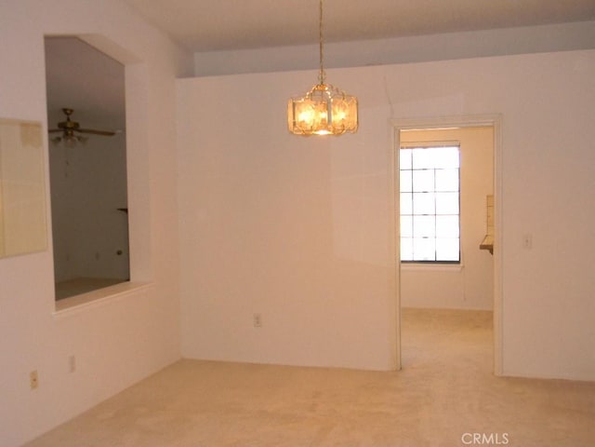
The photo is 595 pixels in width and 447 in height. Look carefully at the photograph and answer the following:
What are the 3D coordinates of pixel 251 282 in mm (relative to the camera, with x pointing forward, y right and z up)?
(5227, -415, -533)

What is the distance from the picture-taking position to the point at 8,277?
3.35 m

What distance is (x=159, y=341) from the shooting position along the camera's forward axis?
5.01 m

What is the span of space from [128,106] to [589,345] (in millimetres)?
4198

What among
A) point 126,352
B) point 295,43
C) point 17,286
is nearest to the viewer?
point 17,286

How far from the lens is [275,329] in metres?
5.18

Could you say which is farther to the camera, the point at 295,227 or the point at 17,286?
the point at 295,227

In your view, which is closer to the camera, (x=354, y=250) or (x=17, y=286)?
(x=17, y=286)

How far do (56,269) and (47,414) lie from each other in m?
6.08

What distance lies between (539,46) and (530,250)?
182 centimetres

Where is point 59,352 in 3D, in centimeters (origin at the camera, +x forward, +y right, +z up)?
(376, -154, -84)

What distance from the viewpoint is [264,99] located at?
512 cm

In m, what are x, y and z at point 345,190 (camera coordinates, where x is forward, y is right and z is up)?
(4.99, 0.41, 0.28)

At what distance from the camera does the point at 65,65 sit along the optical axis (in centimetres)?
564

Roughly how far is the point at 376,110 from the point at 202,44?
71.9 inches

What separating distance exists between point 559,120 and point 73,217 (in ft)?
24.2

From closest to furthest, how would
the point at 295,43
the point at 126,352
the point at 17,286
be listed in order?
the point at 17,286 < the point at 126,352 < the point at 295,43

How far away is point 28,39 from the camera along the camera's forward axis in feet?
11.4

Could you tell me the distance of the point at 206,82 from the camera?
5.26 metres

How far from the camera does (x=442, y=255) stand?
740 centimetres

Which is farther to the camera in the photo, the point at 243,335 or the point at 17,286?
the point at 243,335

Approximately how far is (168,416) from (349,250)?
2.01 metres

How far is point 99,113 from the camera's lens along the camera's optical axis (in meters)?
8.11
